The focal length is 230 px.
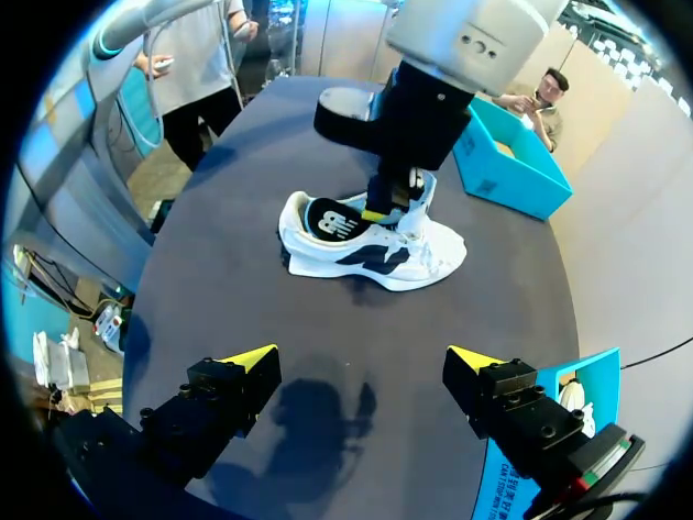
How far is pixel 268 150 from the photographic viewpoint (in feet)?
1.556

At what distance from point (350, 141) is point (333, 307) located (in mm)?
234

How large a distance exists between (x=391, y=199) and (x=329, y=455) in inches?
12.79

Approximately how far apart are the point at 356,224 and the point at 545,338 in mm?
453

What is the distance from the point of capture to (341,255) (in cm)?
29.6

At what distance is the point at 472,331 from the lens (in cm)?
33.1

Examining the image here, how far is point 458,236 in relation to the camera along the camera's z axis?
1.142 feet

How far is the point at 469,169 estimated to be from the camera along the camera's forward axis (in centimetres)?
46.5

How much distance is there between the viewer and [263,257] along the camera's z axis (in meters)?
0.355

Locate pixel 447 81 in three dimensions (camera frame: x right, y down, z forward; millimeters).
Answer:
(62, -116, 106)

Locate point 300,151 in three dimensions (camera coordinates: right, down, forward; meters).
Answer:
(-0.106, -0.247, 0.479)

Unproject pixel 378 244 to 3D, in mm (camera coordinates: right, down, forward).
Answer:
(40, -19, 286)

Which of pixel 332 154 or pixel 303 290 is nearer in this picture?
pixel 303 290

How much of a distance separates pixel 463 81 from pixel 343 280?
0.986 feet

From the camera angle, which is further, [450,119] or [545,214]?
[545,214]

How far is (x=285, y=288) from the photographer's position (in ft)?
1.105

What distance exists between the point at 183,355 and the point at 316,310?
229mm

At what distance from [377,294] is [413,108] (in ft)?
0.879

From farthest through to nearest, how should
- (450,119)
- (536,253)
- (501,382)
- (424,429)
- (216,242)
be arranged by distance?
1. (536,253)
2. (216,242)
3. (424,429)
4. (450,119)
5. (501,382)

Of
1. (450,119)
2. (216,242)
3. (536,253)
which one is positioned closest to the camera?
(450,119)

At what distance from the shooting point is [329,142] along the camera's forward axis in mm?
503

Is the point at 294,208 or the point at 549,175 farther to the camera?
the point at 549,175

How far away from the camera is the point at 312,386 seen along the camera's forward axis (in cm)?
27.8
